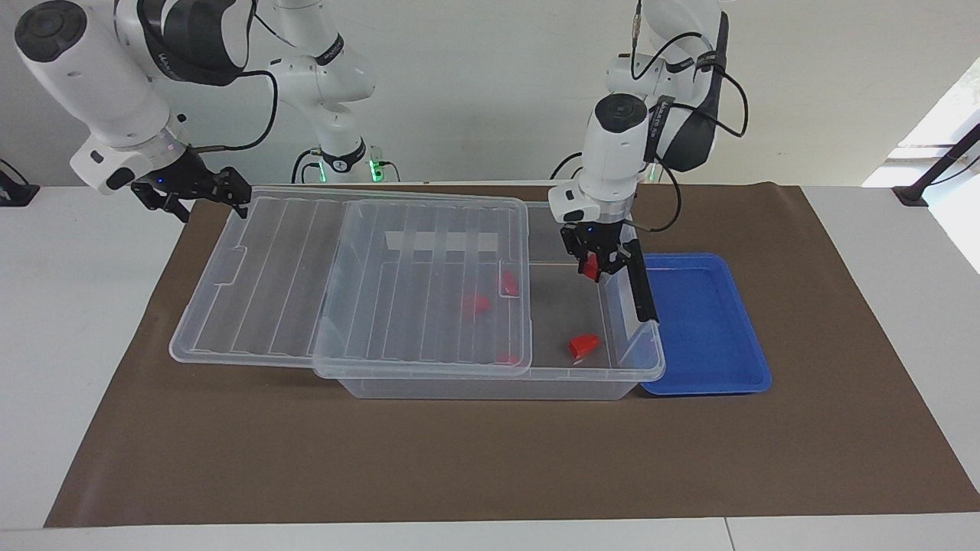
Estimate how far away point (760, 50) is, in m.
1.626
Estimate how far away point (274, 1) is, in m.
0.951
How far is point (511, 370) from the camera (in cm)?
75.6
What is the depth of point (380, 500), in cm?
80.0
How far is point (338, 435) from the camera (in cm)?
86.2
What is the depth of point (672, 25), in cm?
73.6
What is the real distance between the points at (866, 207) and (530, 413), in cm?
107.5
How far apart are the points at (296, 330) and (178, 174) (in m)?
0.284
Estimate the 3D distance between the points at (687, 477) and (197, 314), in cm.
88.8
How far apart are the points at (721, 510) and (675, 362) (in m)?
0.272
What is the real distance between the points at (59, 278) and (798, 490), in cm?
156.2
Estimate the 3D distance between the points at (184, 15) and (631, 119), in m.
0.536
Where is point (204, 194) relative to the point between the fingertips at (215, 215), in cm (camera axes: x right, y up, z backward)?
2.8, 2.1, 7.6
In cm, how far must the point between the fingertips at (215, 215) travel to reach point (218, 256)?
12.1
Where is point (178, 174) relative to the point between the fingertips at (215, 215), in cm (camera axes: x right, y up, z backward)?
3.2, 3.6, 14.0
